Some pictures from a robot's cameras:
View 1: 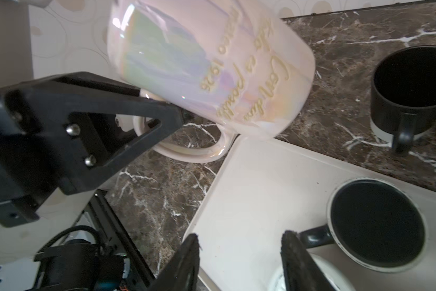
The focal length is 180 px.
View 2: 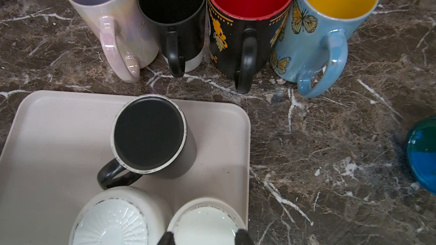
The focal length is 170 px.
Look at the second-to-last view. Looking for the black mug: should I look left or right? right
